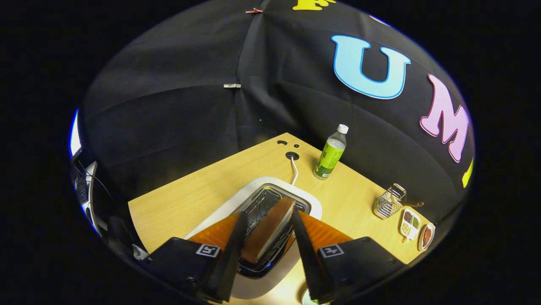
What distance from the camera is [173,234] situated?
8.24 inches

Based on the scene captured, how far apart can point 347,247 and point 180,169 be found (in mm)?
813

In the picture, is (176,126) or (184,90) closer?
(184,90)

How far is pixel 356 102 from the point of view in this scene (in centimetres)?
45.2

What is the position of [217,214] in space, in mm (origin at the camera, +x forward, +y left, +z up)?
(147, 69, -79)

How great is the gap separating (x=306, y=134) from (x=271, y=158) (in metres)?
0.28

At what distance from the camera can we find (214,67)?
49.9 cm

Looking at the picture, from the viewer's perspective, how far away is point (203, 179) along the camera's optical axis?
0.38m

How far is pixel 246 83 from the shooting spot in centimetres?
67.3

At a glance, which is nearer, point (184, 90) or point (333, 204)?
point (333, 204)

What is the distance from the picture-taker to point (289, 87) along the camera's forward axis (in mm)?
610

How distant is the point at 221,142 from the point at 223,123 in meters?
0.14

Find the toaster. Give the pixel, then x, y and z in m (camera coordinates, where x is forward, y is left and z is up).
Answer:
(270, 199), at (0.182, 0.005, -0.064)

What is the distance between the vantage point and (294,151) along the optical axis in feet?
1.95

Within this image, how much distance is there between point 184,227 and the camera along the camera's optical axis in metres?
0.24

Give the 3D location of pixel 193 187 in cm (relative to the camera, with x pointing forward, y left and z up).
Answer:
(34.4, 23.1, -9.7)

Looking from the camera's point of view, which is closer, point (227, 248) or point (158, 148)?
point (227, 248)

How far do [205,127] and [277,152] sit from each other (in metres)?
0.42
